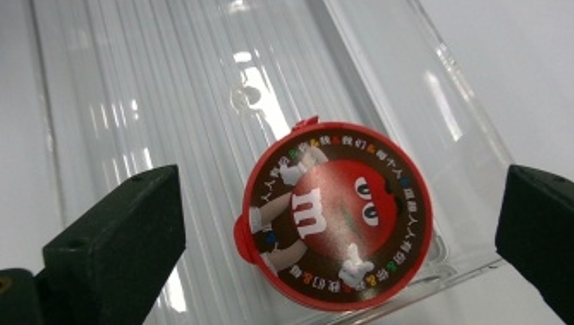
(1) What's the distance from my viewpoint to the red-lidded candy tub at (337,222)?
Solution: 120mm
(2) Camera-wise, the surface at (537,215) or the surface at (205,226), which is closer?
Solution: The surface at (537,215)
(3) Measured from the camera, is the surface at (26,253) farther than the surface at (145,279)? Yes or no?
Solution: Yes
